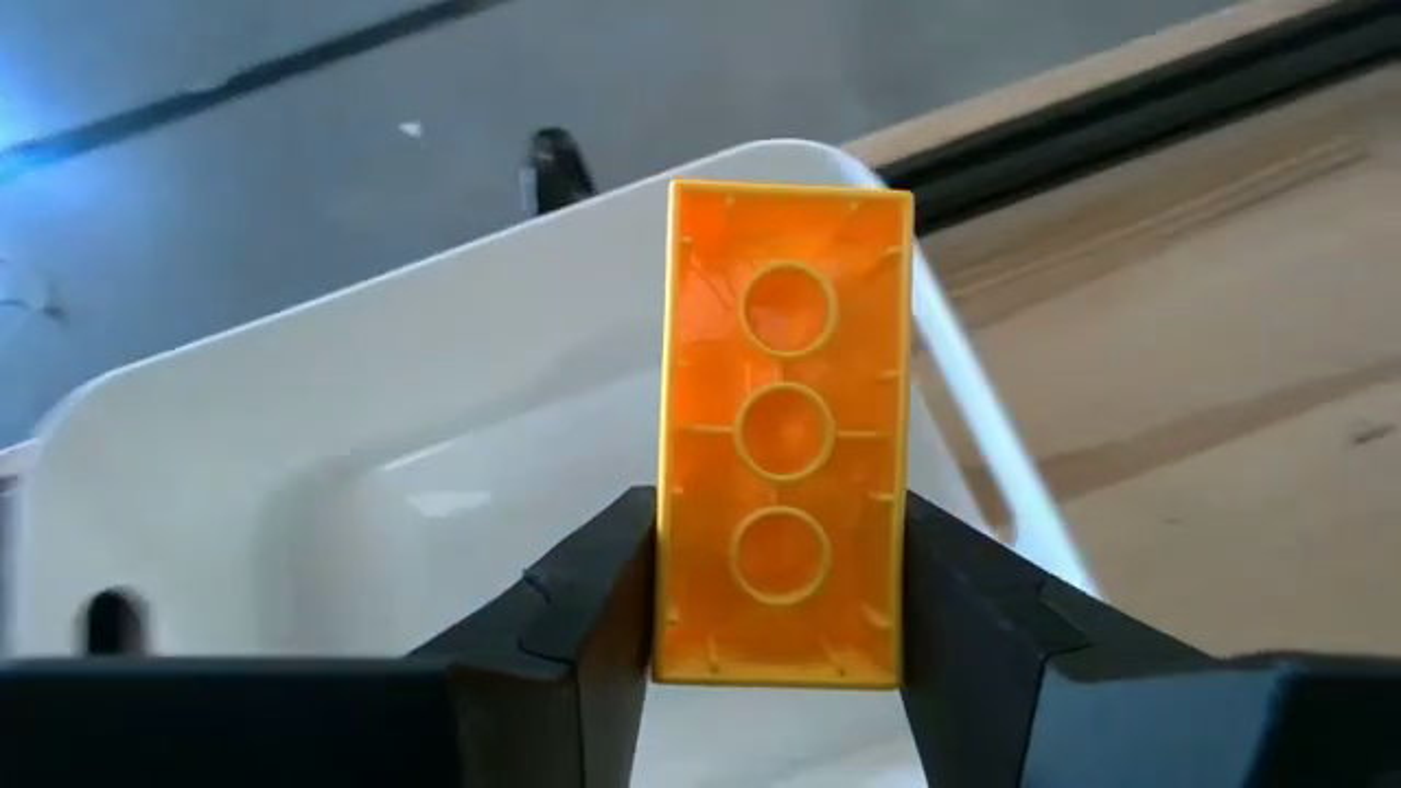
How far should the jaws open to grab the long orange block at pixel 782,487 in centimetres? Reply in plain English. Around 3.0 cm, I'd say.
Work out how far the long orange block at pixel 782,487 is from the camera's viewpoint. In centimetres, please. Reply in plain English. Somewhere near 8.8 cm.
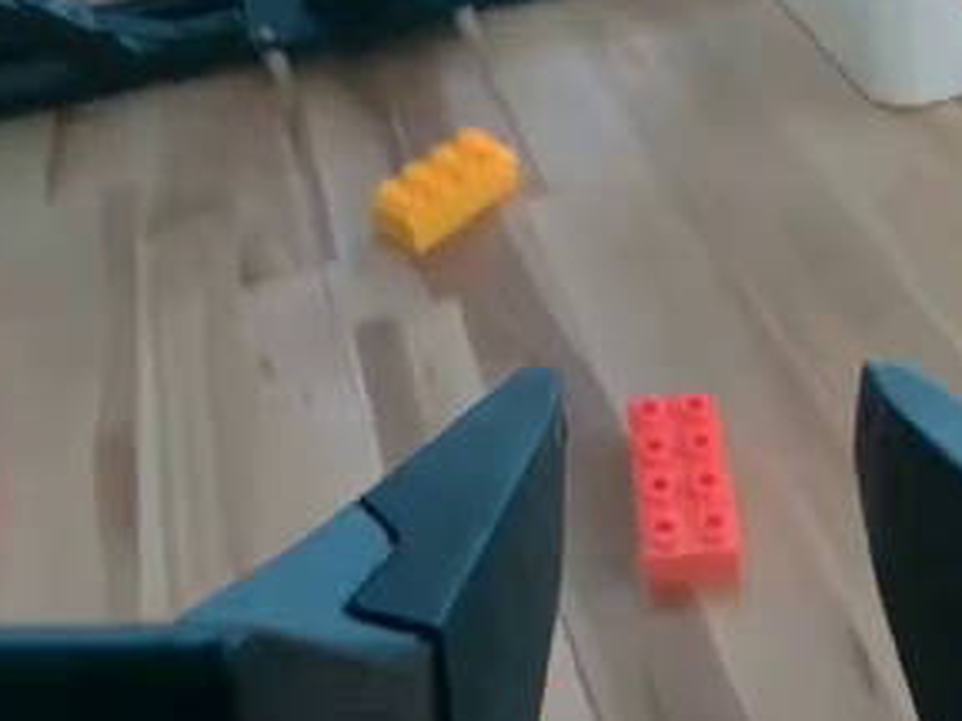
How far should the jaws open to grab the red block at pixel 686,485 in centimetres? Reply in plain English. Around 3.3 cm, I'd say.
Work out how far the red block at pixel 686,485 is from the camera's viewpoint. In centimetres, please. Reply in plain English. Somewhere near 36.2 cm.
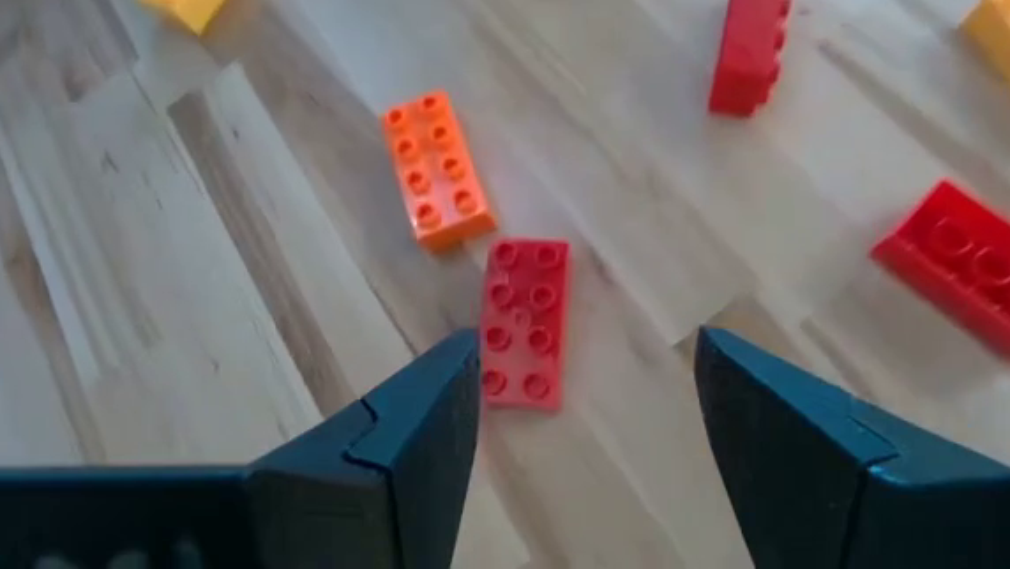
How far should the jaws open to grab the small red block at pixel 525,322 in centimetres? Reply in plain English. Around 3.1 cm, I'd say.
Work out how far the small red block at pixel 525,322 is from the camera's viewpoint. In centimetres, please. Reply in plain English. Somewhere near 21.6 cm.
